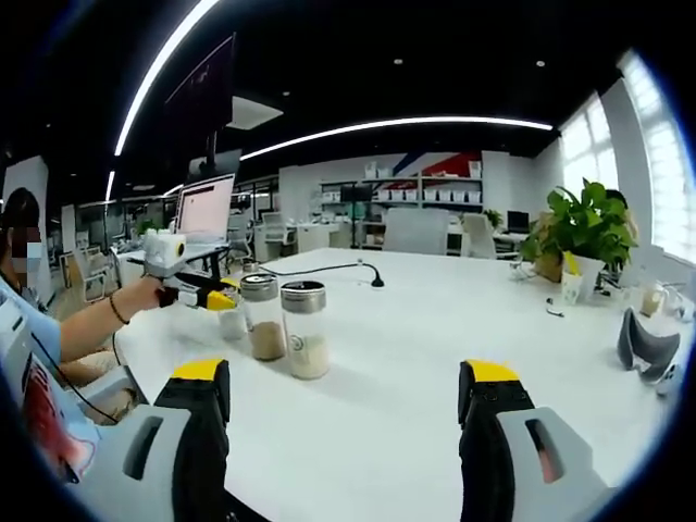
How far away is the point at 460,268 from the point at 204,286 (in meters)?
0.877

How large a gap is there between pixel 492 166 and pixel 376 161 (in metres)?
2.784

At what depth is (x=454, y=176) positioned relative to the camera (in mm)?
4386

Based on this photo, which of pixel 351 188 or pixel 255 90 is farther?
pixel 351 188

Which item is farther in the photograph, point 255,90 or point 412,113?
point 412,113

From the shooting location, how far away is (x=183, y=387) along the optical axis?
6.7cm

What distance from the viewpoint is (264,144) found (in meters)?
4.211

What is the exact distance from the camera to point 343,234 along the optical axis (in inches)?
176.55

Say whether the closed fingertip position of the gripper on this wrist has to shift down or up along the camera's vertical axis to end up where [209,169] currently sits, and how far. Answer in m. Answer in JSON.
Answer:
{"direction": "up", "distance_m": 0.420}

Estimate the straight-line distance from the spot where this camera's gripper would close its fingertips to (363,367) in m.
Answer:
0.201

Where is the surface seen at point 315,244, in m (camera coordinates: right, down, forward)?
(-0.495, -0.265, 3.824)

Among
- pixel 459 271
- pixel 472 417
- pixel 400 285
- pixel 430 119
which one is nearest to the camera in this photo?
pixel 472 417

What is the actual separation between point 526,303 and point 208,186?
1.104m

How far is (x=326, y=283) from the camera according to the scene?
0.706m

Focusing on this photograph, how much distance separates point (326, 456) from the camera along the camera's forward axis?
0.510ft

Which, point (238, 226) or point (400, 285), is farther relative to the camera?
point (238, 226)

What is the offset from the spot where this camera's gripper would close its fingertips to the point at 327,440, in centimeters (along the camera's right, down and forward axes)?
(-2.9, 12.4, 4.7)

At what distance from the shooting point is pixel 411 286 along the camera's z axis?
2.133 ft

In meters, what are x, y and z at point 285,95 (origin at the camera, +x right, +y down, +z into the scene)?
(-0.847, -2.327, 2.554)

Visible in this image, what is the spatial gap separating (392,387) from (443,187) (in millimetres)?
5137

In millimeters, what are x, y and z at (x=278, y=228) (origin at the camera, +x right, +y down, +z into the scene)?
(-1193, -557, 3982)

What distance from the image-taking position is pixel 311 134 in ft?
12.755

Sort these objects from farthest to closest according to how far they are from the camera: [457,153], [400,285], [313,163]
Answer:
1. [313,163]
2. [457,153]
3. [400,285]

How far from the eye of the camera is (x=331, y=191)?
5617 mm

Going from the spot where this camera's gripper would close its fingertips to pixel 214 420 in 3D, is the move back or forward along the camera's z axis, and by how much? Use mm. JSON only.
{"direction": "back", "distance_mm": 68}

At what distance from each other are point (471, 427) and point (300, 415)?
21.0cm

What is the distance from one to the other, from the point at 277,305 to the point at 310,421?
16.6 centimetres
